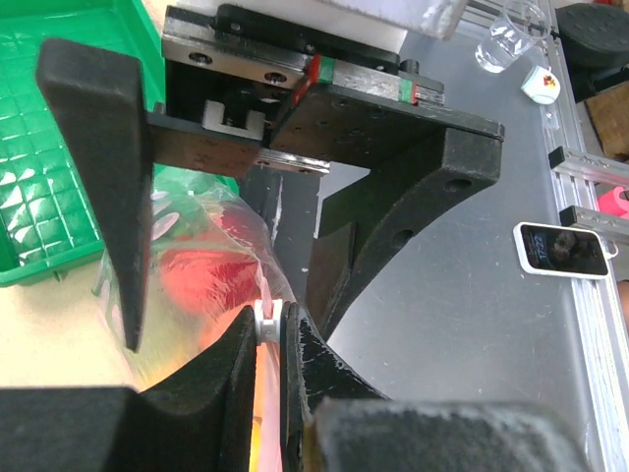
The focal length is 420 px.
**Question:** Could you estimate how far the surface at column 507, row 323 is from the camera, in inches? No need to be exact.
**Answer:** The surface at column 507, row 323 sits about 22 in away.

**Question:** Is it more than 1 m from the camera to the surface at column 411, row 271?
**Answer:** No

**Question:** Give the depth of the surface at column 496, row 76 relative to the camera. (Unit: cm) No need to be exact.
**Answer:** Depth: 76 cm.

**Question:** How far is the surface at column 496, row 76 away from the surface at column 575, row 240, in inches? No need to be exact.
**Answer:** ~13 in

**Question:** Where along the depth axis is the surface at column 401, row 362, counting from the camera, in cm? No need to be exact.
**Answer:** It's about 50 cm away.

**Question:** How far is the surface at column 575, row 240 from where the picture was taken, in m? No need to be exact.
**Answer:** Roughly 0.65 m.

